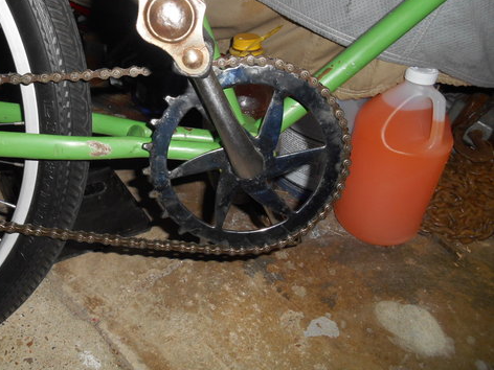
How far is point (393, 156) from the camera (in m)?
0.653
